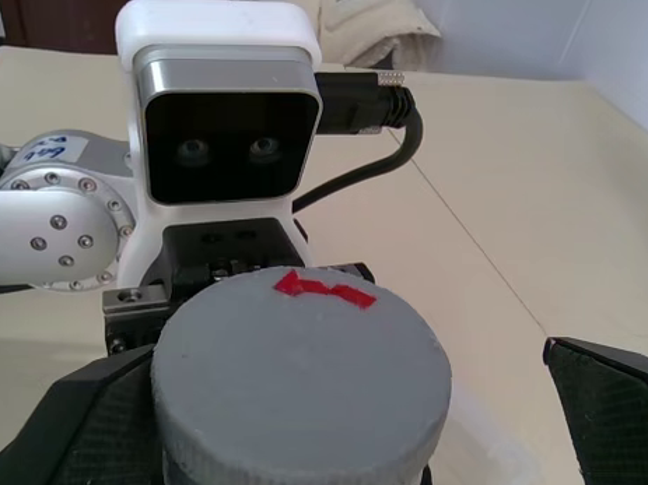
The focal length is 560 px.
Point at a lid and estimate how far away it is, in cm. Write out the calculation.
Pixel: (298, 387)
Edge pixels: (153, 389), (449, 389)
Apparent span = 449 - 153 = 296 px
Physical span ~ 4.5 cm
Depth = focal length * physical span / apparent span = 560 * 4.5 / 296 = 8.5 cm
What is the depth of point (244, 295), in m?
0.098
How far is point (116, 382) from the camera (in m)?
0.077
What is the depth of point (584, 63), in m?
0.894
